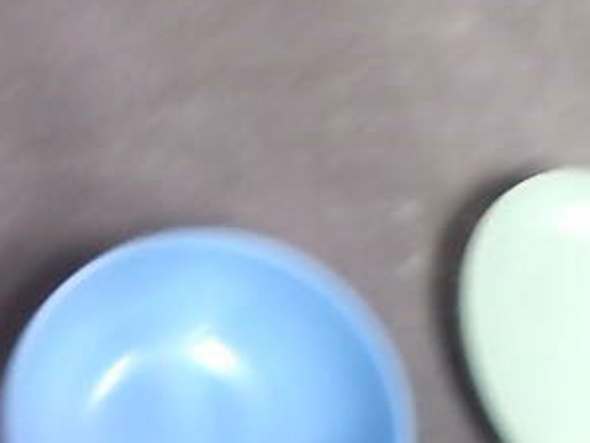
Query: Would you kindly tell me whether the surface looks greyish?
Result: Yes, it does.
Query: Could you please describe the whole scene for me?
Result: A shiny blue bowl sits at the lower left on a greyish-brown surface. At the right edge there is a smooth, pale green rounded item, only partly in view. The picture is somewhat blurry.
Query: Could you estimate how much farther the spot at pixel 499,125 is from the camera than the spot at pixel 155,180?
Result: Behind the spot at pixel 155,180, at a greater camera distance, sits the spot at pixel 499,125, by 10.3 centimeters.
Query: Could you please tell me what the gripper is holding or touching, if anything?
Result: Nothing that can be seen.
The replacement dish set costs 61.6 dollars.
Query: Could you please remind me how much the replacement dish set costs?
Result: 61.6 dollars
Query: Which one's nearer, the spot at pixel 515,80 or the spot at pixel 234,430?
Result: Out of the spot at pixel 515,80 and the spot at pixel 234,430, closest to the camera is the spot at pixel 234,430.
Query: Quick one: depth of the bowl at pixel 208,430?
Result: From the lens, the bowl at pixel 208,430 is about 35.6 centimeters away.
Query: how far the bowl at pixel 208,430 from the spot at pixel 295,418
Result: The actual distance between the bowl at pixel 208,430 and the spot at pixel 295,418 is close to 3.4 centimeters.
